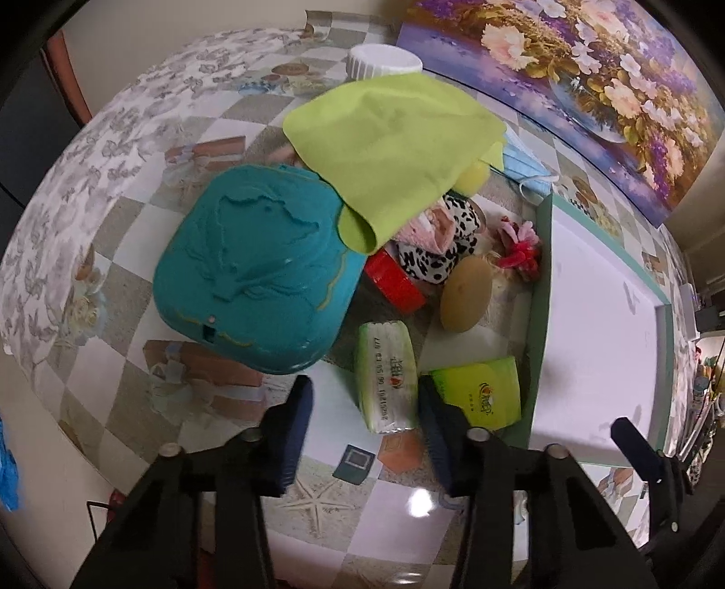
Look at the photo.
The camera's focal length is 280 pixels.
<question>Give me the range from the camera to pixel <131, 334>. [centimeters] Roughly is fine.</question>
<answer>Its depth is about 15 centimeters.</answer>
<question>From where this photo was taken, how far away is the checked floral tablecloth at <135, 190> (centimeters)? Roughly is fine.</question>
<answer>The camera is 19 centimeters from the checked floral tablecloth at <135, 190>.</answer>
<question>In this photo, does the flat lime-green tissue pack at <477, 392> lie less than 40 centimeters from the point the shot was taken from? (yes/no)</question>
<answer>yes</answer>
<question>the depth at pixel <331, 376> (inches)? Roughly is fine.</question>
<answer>7 inches from the camera.</answer>
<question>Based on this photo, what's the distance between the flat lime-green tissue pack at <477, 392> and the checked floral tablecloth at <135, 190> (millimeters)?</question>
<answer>Just about 336 millimeters.</answer>
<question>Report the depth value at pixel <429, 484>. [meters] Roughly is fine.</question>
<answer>Roughly 0.16 meters from the viewpoint.</answer>
